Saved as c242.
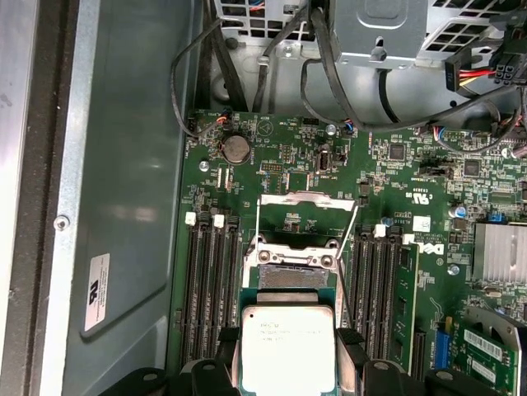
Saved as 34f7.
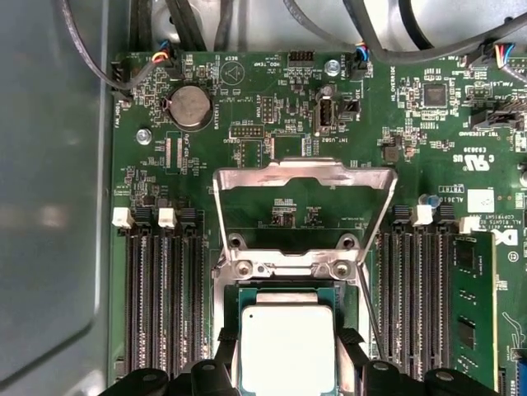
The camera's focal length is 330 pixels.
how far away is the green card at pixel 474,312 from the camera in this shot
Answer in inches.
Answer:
5.4
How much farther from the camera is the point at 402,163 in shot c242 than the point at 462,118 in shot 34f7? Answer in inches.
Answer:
3.4
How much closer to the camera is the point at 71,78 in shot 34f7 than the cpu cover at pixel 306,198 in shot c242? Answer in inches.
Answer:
4.3
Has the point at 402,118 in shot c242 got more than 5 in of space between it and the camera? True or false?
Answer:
true
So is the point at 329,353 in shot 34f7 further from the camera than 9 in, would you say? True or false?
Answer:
false
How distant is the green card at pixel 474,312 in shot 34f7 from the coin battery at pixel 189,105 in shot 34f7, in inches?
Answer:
6.2
